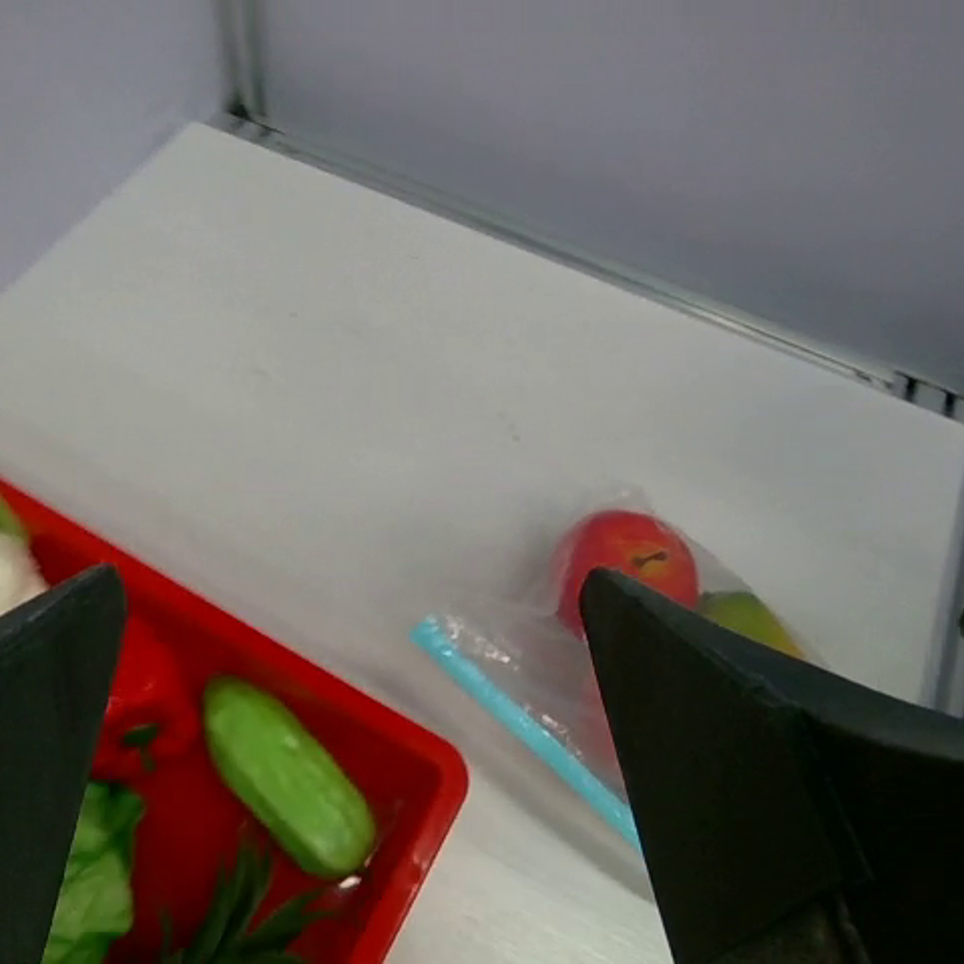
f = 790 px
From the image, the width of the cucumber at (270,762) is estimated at 49 millimeters.
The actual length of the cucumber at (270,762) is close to 120 millimeters.
